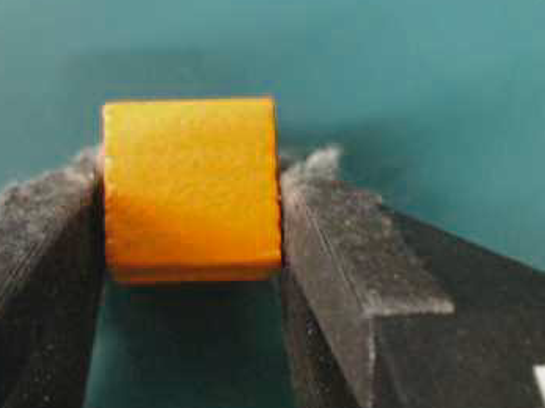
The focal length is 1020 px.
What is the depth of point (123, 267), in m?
0.15
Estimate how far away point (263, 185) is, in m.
0.15
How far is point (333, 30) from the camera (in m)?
0.18
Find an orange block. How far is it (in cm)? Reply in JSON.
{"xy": [189, 185], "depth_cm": 15.5}
